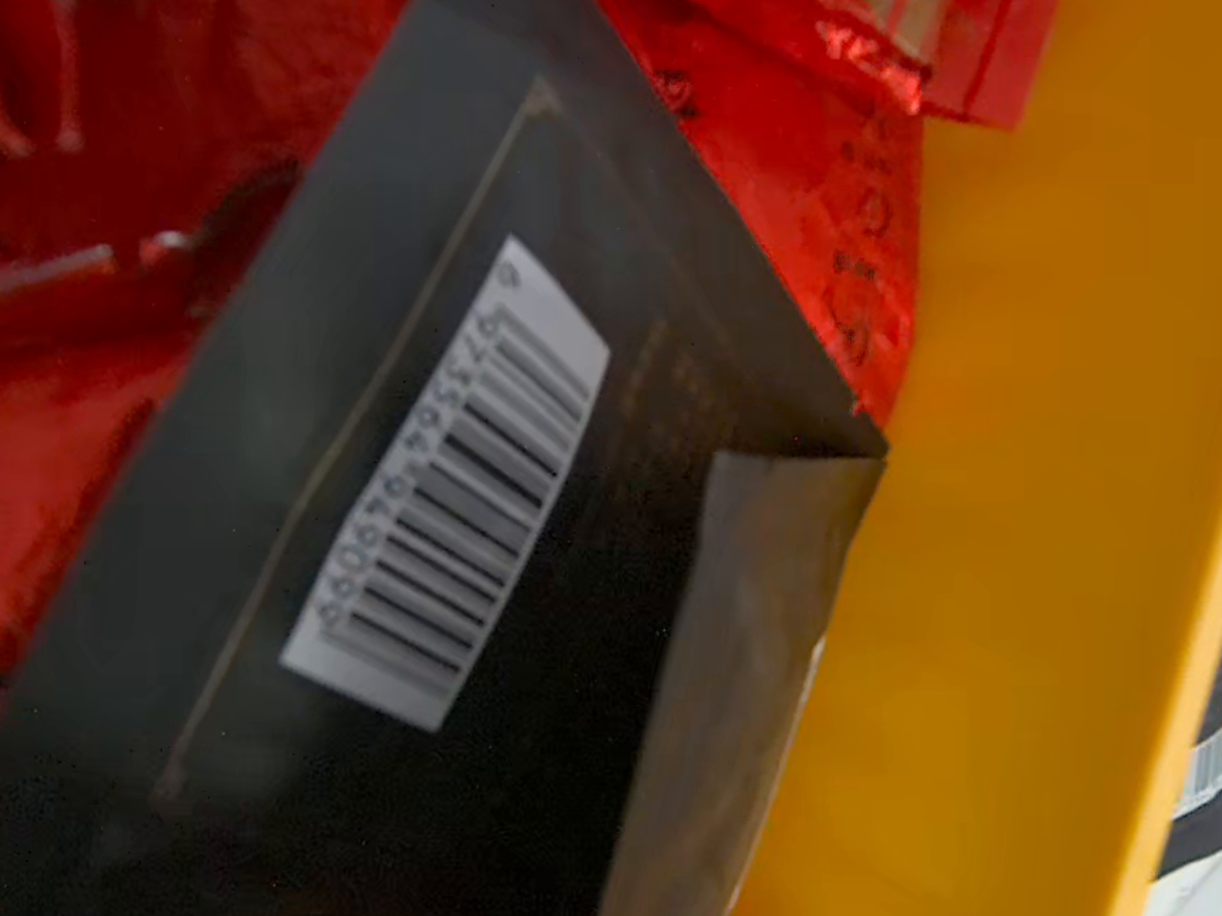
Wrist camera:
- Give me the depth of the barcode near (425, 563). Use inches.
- ~3.0 inches.
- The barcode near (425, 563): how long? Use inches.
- ~1.4 inches.
